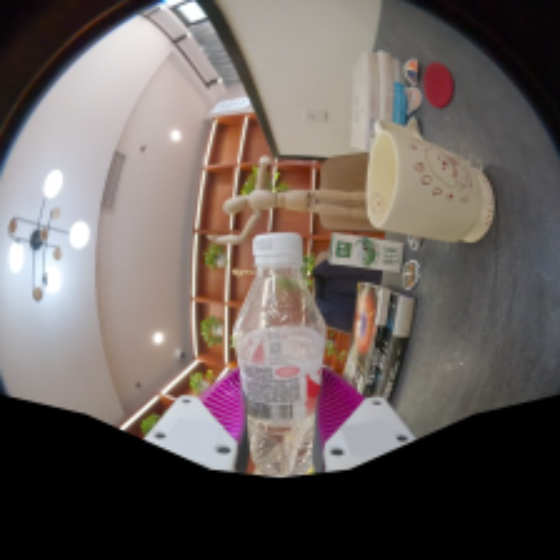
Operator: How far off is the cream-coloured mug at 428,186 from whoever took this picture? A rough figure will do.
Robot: The z-distance from the camera to the cream-coloured mug at 428,186 is 0.1 m.
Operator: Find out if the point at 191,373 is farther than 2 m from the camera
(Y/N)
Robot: Y
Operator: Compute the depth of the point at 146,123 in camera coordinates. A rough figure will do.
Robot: The point at 146,123 lies at roughly 1.3 m from the camera.
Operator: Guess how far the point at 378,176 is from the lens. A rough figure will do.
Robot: The distance from the camera to the point at 378,176 is 0.2 m.
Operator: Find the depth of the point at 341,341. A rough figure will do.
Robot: The distance between the lens and the point at 341,341 is 2.4 m.
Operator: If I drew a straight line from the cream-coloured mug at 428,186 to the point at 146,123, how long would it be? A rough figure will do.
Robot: Measured point to point, the cream-coloured mug at 428,186 and the point at 146,123 are 2.2 m apart.
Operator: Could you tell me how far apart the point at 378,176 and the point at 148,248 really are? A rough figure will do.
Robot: Measured in 3D, the distance from the point at 378,176 to the point at 148,248 is 2.1 m.
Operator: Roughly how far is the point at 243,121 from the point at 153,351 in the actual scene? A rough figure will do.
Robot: Measured point to point, the point at 243,121 and the point at 153,351 are 2.9 m apart.
